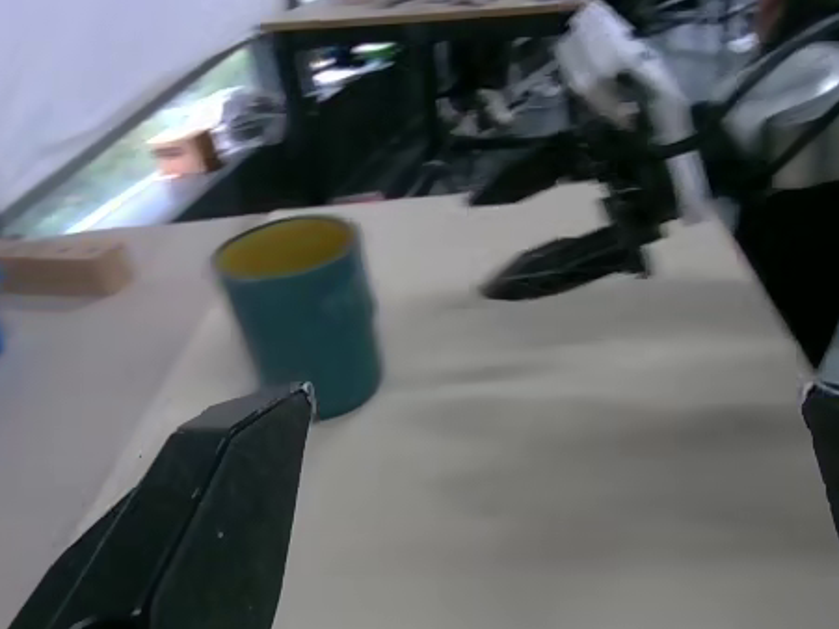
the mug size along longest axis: 11.3 centimeters
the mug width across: 7.3 centimeters
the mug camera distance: 37.3 centimeters
